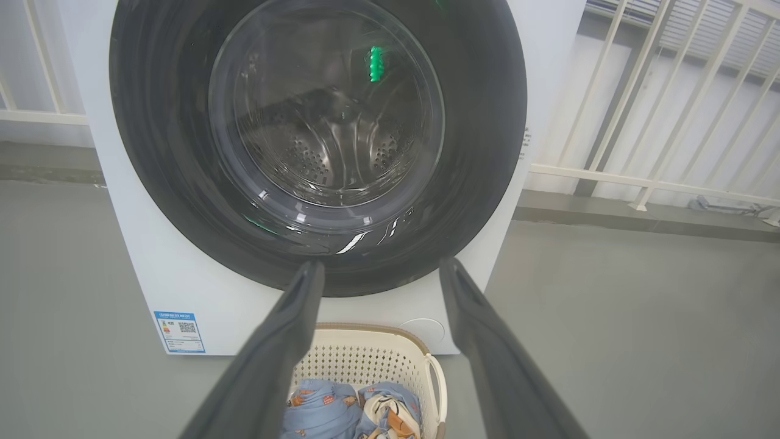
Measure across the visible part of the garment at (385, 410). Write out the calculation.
Actual size ≈ 8.7 cm
Edges: (363, 410), (419, 410)
Apparent size = 419 − 363 = 56 px
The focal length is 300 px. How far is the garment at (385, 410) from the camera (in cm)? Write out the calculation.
Depth = focal length × actual size ÷ apparent size = 300 × 8.7 ÷ 56 = 46.6 cm
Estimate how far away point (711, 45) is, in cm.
119.3
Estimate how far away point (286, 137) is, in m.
0.424
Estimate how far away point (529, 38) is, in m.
0.359
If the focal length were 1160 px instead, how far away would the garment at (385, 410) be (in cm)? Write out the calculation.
Depth = focal length × actual size ÷ apparent size = 1160 × 8.7 ÷ 56 = 180.2 cm
